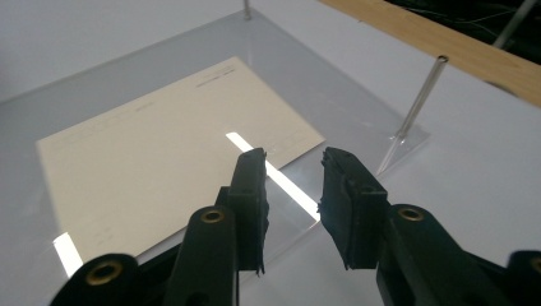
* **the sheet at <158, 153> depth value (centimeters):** 20.9
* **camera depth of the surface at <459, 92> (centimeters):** 24.6
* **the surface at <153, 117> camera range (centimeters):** 23.0
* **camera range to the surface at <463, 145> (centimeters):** 21.2
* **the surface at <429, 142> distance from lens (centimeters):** 21.4
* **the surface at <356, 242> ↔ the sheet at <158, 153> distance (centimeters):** 17.3
